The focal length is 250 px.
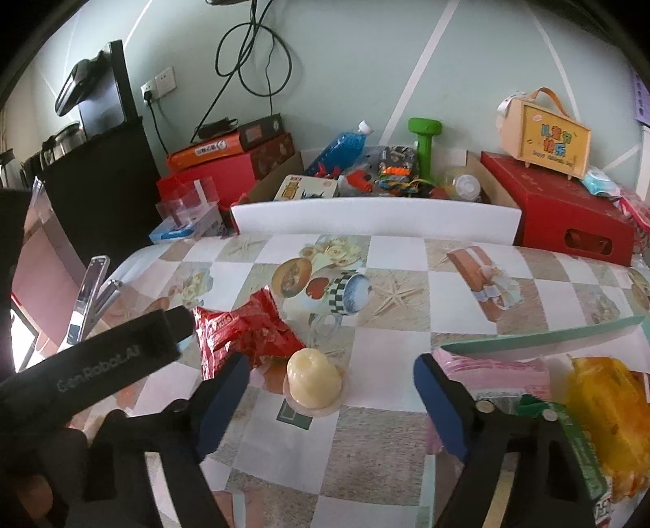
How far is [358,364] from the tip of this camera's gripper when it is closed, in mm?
58

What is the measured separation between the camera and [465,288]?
8.19 inches

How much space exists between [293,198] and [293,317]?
10.41 inches

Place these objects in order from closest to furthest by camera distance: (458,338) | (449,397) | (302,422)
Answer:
(449,397) → (302,422) → (458,338)

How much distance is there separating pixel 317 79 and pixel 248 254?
45.9 cm

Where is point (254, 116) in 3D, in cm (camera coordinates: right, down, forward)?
(-19.0, -43.1, 50.7)

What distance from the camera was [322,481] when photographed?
121mm

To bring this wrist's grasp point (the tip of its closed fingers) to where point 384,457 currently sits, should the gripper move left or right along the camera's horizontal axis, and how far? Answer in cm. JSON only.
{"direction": "right", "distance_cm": 3.4}

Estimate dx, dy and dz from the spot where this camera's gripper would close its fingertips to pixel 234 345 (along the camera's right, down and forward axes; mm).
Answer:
(-63, 2, 24)

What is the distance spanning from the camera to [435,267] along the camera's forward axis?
9.13 inches

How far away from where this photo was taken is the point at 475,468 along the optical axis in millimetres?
42

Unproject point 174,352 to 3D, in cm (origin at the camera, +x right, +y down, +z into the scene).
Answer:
(-5.5, 2.4, 7.5)

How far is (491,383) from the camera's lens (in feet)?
0.348

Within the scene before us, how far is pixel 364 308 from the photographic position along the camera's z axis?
0.213 metres

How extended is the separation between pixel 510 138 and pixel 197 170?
2.189 feet

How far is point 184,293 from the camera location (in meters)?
0.264

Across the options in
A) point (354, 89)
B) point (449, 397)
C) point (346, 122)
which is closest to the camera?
point (449, 397)

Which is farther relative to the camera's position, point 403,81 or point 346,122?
point 346,122

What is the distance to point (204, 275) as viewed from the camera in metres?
0.277

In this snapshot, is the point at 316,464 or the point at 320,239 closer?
the point at 316,464

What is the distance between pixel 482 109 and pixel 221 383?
637 mm

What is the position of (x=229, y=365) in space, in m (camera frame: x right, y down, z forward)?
(-0.042, 0.033, 0.096)

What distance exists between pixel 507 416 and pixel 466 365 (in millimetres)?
63

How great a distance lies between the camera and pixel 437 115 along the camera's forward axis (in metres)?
0.418

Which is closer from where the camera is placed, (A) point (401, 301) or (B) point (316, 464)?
(B) point (316, 464)

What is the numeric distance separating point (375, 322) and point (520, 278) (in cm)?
16.4

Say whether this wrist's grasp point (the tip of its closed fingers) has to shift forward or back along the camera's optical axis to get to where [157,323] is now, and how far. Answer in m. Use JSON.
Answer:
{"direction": "back", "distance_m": 0.058}
